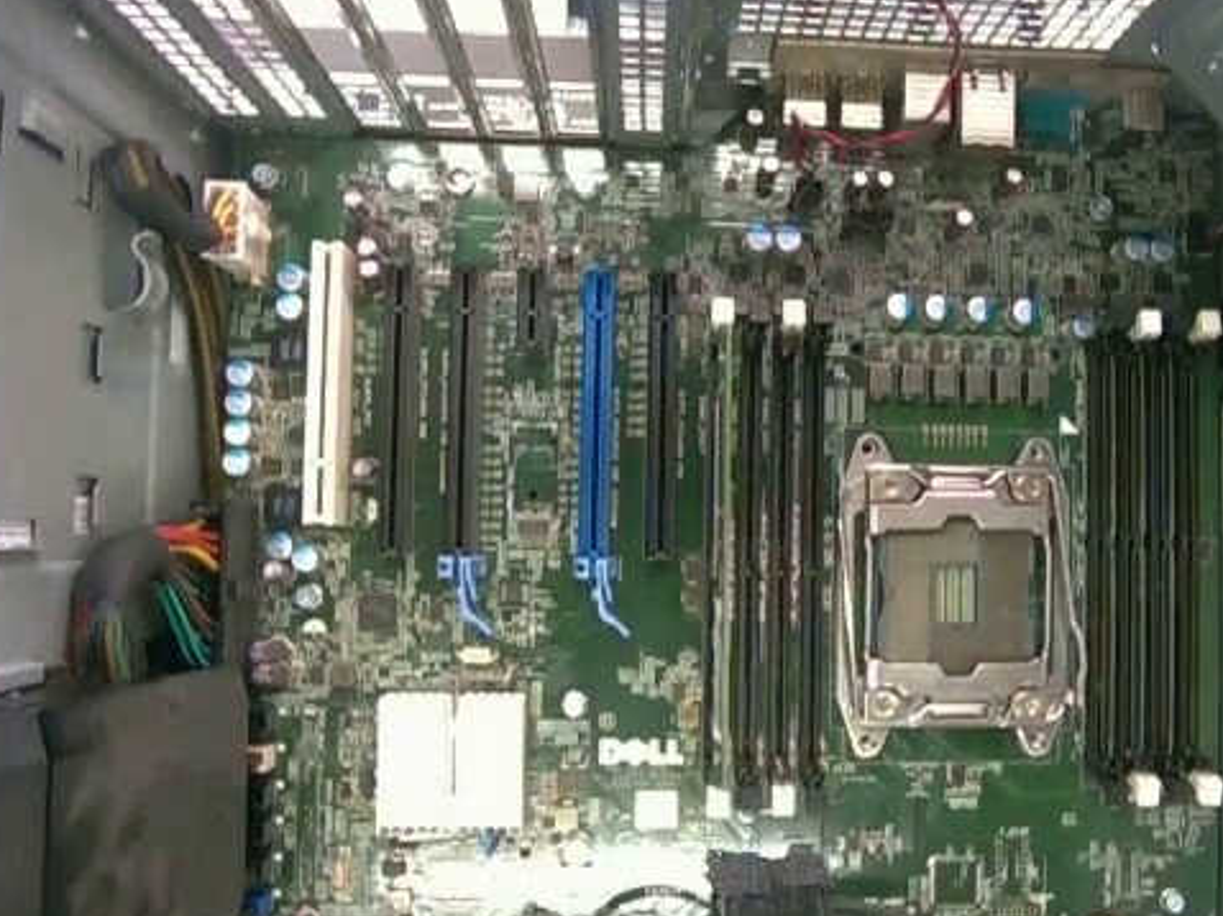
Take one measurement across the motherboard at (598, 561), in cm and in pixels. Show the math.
Physical size ≈ 31.4 cm
Opposite edges: (249, 561), (1214, 561)
Size in pixels = 1214 − 249 = 965 px
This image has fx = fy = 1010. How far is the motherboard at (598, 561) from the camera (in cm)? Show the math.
Depth = focal length × physical size ÷ size in pixels = 1010 × 31.4 ÷ 965 = 32.9 cm
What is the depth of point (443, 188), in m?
0.325
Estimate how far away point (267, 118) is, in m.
0.311
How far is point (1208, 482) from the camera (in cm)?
34.0
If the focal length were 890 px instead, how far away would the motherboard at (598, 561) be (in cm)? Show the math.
Depth = focal length × physical size ÷ size in pixels = 890 × 31.4 ÷ 965 = 29.0 cm
